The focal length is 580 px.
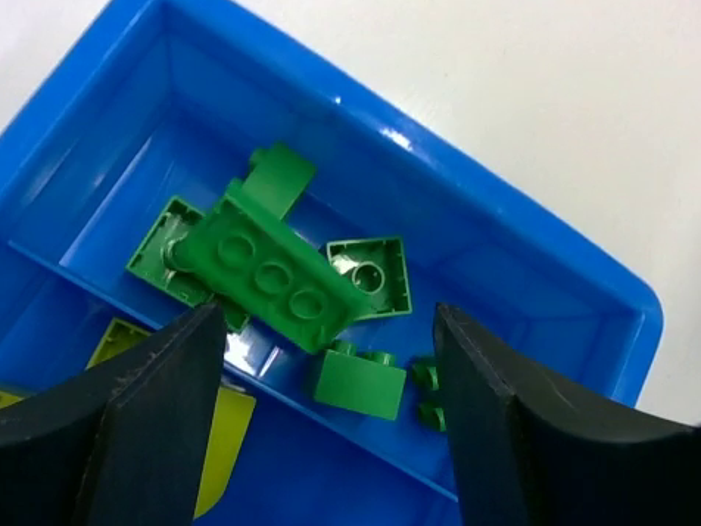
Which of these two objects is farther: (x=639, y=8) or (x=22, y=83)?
(x=639, y=8)

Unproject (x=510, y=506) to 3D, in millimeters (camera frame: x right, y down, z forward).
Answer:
(23, 35, 85)

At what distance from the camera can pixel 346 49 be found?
10.29 inches

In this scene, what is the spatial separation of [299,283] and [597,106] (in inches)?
7.61

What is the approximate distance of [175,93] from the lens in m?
0.221

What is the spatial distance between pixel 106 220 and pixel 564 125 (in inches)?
8.55

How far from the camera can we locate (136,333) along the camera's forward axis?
0.207 meters

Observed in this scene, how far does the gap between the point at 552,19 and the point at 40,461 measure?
30.5cm

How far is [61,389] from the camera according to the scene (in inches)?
3.58

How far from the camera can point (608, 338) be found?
0.195 meters

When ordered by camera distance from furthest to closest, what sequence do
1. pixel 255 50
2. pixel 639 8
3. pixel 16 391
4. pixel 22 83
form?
pixel 639 8
pixel 22 83
pixel 16 391
pixel 255 50

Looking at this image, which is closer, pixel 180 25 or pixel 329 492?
pixel 180 25

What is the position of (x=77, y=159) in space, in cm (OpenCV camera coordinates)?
(-8.4, -3.2, 17.5)

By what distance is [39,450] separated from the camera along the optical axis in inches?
2.53

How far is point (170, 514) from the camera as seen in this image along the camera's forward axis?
110mm

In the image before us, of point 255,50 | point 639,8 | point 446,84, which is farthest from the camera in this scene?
point 639,8

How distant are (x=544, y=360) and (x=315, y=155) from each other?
0.117 m

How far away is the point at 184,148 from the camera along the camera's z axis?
23.4cm

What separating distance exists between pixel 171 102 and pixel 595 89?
0.210m

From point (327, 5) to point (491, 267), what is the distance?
144mm

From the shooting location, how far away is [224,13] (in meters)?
0.166

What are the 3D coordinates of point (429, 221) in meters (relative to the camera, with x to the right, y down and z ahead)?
(0.028, -0.015, 0.208)

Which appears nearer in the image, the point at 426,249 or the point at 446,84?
the point at 426,249
